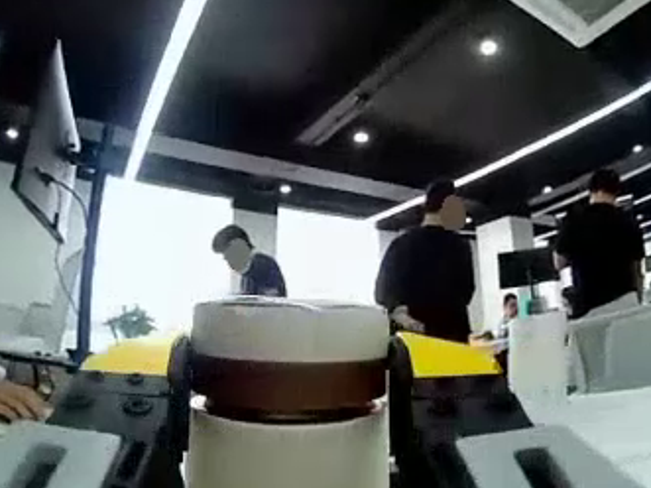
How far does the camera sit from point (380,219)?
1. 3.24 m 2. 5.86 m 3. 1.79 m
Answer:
2
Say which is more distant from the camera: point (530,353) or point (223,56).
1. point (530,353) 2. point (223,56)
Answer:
2
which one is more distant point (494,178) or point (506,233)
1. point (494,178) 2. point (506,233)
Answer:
2
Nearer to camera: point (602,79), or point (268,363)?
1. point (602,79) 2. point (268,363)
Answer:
2
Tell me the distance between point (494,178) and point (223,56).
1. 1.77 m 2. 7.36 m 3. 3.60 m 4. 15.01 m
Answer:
3
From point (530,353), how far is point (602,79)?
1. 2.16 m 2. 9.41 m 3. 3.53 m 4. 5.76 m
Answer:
3
